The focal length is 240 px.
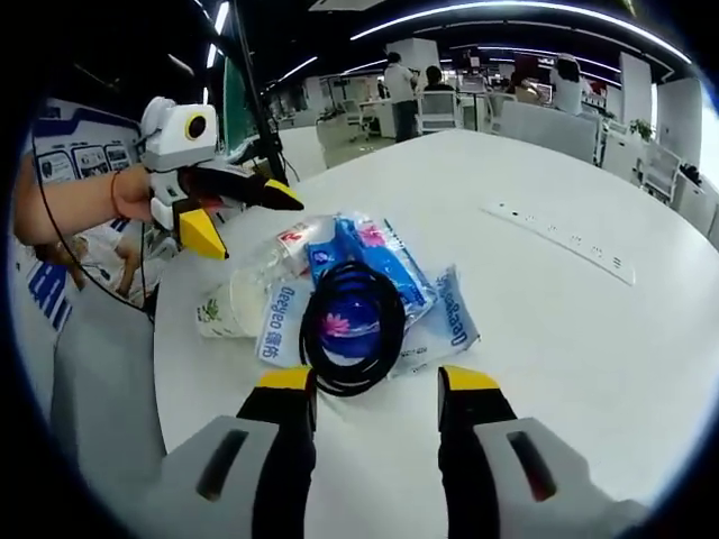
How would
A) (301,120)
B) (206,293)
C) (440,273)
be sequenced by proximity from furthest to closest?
(301,120), (206,293), (440,273)

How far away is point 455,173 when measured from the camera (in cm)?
48.1

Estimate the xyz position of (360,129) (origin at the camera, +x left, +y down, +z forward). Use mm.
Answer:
(213, -2633, 4147)

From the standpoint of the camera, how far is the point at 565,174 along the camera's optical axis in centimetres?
43.0

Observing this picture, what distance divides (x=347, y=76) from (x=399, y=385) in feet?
19.24

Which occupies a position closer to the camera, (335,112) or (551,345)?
(551,345)

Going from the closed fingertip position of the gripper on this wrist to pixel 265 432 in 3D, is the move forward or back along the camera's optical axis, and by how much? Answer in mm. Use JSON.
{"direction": "back", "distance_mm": 74}

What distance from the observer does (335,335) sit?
0.668ft

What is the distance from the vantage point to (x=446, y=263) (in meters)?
0.28

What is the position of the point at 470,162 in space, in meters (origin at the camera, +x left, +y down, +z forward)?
(-0.252, -0.257, 0.527)

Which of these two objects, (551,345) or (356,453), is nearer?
(356,453)

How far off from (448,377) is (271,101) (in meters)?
5.90

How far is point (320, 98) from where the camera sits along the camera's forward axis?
434.7cm

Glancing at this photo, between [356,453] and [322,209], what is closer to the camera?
[356,453]

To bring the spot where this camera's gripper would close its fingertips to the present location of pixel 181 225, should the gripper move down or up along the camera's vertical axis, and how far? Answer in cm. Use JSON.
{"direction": "up", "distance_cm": 8.4}

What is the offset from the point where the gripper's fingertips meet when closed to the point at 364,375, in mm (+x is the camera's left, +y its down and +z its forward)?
(16, 29, 37)

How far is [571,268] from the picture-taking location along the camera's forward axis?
22.4cm

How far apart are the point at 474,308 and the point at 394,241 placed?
113 millimetres

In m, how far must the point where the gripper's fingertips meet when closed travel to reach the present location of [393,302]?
0.05

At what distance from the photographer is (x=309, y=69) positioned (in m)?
3.96

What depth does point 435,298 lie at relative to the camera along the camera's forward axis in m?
0.23

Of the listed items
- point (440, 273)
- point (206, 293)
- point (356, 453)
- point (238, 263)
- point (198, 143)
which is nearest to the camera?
point (356, 453)

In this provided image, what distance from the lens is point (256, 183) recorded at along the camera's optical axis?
0.21m

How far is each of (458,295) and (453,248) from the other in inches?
4.21

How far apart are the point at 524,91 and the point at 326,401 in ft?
9.43

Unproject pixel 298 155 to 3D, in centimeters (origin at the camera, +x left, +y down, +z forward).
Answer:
(62.7, -93.2, 183.4)

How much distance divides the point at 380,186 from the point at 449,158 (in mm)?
236
